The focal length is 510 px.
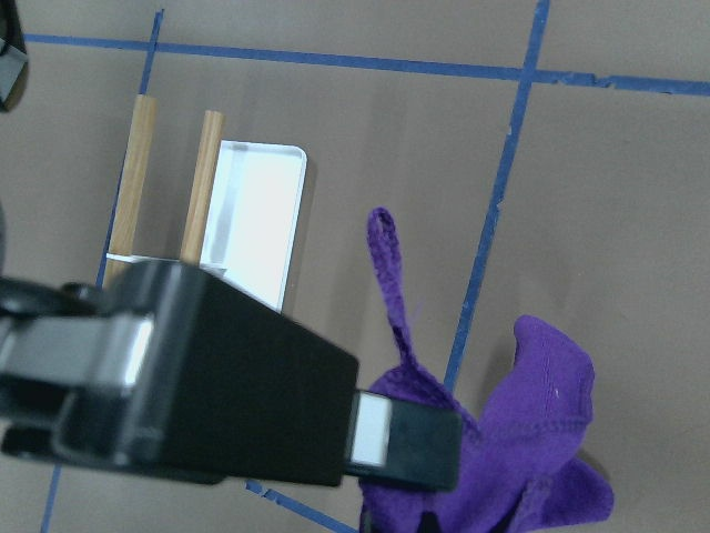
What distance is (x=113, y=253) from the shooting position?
387 millimetres

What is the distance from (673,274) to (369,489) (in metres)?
0.304

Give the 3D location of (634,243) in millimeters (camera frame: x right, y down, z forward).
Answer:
(198, -15, 366)

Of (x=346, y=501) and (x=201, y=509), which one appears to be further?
(x=201, y=509)

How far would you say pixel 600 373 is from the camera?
0.369 meters

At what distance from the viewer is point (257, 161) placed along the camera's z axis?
495 mm

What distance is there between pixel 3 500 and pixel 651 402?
0.705 metres

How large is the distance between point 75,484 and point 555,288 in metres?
0.544

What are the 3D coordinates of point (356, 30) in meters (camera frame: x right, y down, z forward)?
(0.000, -0.212, 0.464)

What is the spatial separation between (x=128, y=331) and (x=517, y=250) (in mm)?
342

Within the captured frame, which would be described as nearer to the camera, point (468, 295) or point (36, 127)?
point (468, 295)

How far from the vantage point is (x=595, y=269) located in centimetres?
37.5

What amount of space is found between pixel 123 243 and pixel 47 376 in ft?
0.997

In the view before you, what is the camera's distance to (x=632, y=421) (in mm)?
359

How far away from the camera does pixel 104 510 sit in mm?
547

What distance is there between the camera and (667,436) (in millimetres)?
351

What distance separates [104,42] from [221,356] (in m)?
0.617

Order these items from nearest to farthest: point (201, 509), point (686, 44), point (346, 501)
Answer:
1. point (686, 44)
2. point (346, 501)
3. point (201, 509)

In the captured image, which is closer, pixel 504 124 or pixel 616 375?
pixel 616 375

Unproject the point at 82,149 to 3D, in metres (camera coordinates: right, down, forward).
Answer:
(-0.318, -0.134, 0.596)

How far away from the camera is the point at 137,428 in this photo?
0.095 m

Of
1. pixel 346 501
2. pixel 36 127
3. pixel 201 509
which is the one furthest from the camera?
pixel 36 127

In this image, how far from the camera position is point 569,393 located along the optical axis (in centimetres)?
32.6
